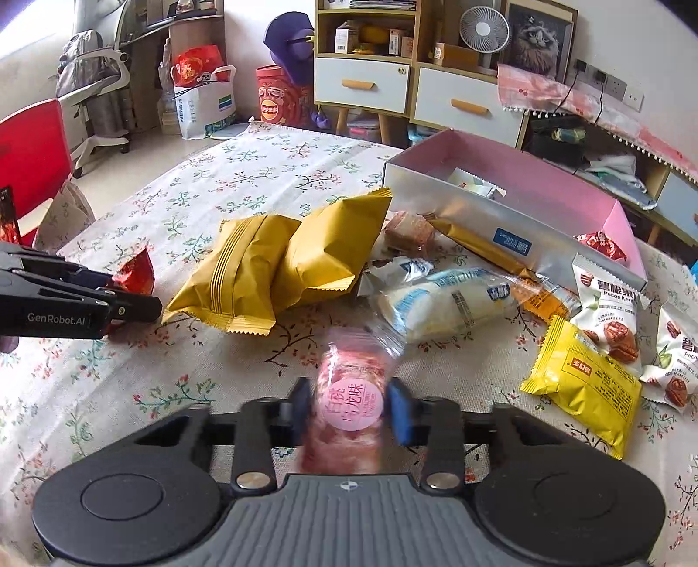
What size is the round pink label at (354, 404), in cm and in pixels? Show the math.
Actual size ≈ 2.4 cm
Edges: (322, 404), (382, 404)
Size in the image = 382 - 322 = 60 px
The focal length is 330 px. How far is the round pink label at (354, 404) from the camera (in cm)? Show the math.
Depth = focal length * actual size / size in the image = 330 * 2.4 / 60 = 13.2 cm
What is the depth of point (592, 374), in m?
0.15
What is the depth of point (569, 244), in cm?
20.8
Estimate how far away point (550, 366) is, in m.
0.17
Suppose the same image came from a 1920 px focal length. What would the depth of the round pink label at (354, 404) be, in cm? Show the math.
Depth = focal length * actual size / size in the image = 1920 * 2.4 / 60 = 76.8 cm
